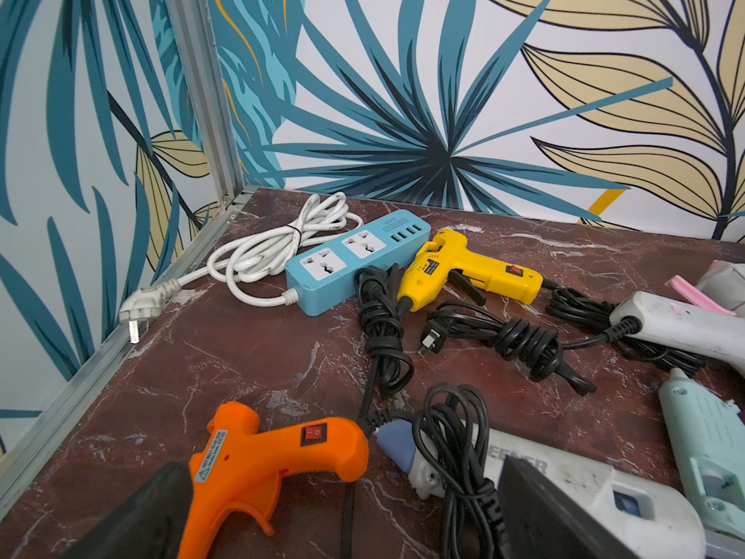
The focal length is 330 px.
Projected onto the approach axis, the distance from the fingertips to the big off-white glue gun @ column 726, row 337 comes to 134mm.
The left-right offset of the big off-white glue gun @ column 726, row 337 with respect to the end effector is 280mm to the right.
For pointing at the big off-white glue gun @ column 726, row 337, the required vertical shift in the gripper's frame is down.
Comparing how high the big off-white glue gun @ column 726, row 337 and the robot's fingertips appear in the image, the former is higher.
